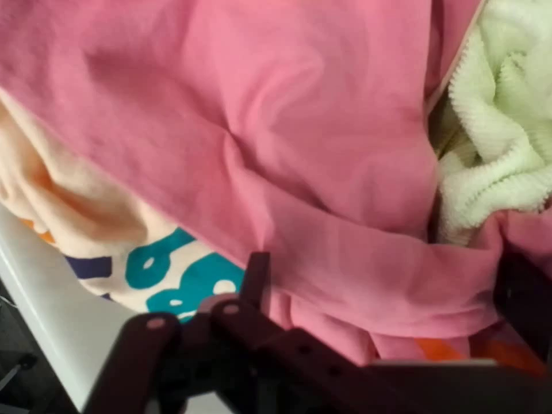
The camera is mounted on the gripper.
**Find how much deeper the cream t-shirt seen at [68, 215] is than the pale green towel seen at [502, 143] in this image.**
approx. 1.7 inches

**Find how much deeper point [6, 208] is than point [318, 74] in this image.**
approx. 2.1 inches

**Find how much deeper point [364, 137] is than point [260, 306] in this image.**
approx. 1.1 inches

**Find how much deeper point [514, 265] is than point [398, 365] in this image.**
approx. 1.8 inches

